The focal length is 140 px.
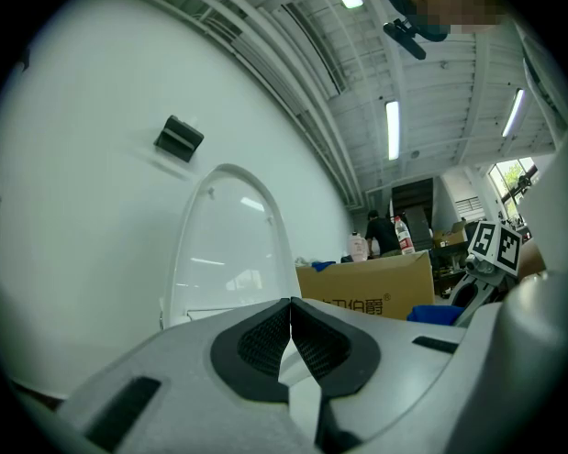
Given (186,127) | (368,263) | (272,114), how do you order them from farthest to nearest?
(272,114), (368,263), (186,127)

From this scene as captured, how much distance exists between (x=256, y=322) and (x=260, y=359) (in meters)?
0.03

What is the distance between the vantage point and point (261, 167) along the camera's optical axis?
2.960 ft

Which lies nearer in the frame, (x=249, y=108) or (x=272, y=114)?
(x=249, y=108)

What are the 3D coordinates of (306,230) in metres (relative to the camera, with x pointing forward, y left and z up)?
(1.273, -0.213, -0.034)

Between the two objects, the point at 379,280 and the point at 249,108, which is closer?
the point at 379,280

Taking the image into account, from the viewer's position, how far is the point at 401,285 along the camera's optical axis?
19.03 inches

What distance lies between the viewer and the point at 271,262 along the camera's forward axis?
48.1 cm

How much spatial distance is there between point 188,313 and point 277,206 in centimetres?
48.3

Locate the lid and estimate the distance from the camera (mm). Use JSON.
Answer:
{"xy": [230, 248], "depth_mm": 377}

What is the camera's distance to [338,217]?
8.241 ft

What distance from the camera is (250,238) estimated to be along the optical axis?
1.483 ft

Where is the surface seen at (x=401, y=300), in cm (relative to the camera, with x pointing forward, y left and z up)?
(46.7, -52.8, -32.6)

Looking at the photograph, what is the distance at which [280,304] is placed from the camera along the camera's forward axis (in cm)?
9.5

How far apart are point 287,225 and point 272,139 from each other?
785mm

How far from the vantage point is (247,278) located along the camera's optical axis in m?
0.38

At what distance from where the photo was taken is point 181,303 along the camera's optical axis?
21.7cm

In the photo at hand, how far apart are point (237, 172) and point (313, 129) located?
1.89 m
